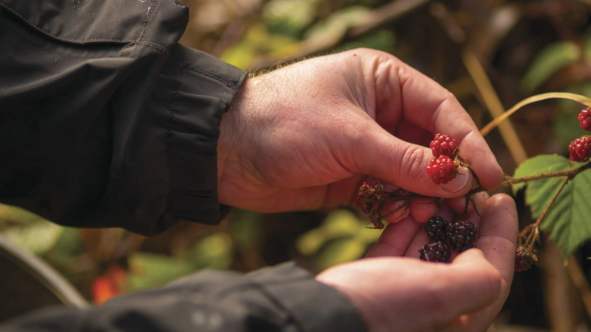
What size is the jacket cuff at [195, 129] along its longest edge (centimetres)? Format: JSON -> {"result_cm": 10.4}
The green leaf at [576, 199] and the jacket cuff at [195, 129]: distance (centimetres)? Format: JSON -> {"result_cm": 22.4}
